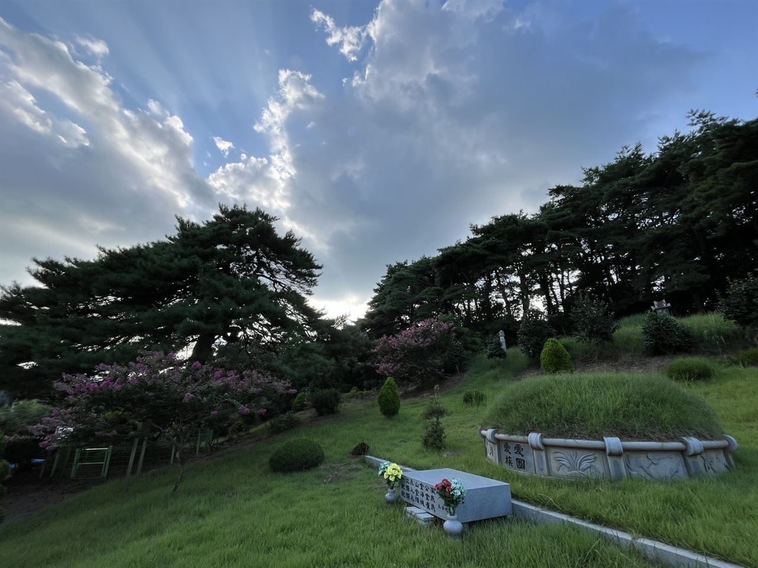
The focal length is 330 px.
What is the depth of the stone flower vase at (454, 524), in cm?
324.4
